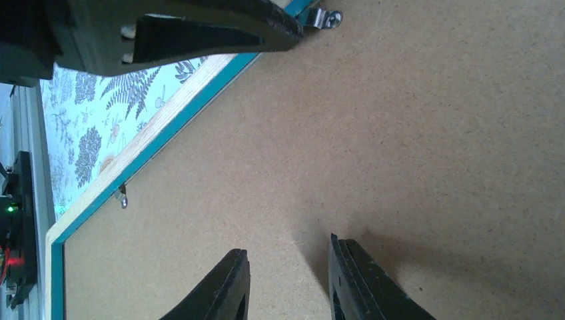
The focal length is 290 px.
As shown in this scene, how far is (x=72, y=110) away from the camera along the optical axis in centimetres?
33.1

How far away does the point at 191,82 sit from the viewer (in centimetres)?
16.4

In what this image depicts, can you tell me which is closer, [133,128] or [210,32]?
[210,32]

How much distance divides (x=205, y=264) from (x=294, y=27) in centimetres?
11.9

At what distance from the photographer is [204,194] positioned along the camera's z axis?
0.155 meters

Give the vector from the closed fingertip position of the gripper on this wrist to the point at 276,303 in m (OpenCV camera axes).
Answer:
(-0.005, 0.024, 0.023)

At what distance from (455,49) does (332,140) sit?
5.1cm

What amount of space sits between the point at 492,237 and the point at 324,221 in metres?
0.053

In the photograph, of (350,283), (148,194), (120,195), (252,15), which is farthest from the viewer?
(120,195)

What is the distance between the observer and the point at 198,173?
0.527 feet

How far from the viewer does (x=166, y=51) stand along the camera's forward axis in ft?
0.346

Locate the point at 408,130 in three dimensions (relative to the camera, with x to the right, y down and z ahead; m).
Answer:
(0.042, -0.011, 0.097)

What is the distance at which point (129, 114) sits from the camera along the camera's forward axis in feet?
0.779

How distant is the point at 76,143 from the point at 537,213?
1.223 ft

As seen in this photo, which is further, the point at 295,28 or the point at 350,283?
the point at 295,28

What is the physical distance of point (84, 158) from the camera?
0.287 m

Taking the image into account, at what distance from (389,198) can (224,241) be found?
8.2cm

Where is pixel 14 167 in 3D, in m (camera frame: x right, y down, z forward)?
(-0.379, 0.006, 0.399)

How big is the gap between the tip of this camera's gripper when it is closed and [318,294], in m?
0.023

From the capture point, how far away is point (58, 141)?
13.61 inches

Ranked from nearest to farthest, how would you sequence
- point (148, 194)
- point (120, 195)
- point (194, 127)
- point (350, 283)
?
1. point (350, 283)
2. point (194, 127)
3. point (148, 194)
4. point (120, 195)

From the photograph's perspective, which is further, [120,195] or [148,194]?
[120,195]

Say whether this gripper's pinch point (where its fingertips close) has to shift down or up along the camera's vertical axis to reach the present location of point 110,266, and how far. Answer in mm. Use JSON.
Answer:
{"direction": "down", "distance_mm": 43}

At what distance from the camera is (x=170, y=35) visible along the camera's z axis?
0.105 metres

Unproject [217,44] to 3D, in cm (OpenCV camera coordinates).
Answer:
(-2.5, -4.5, 10.8)

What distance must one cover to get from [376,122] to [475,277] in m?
0.056

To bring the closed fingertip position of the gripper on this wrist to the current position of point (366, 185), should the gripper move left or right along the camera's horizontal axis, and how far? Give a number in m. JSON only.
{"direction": "right", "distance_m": 0.028}
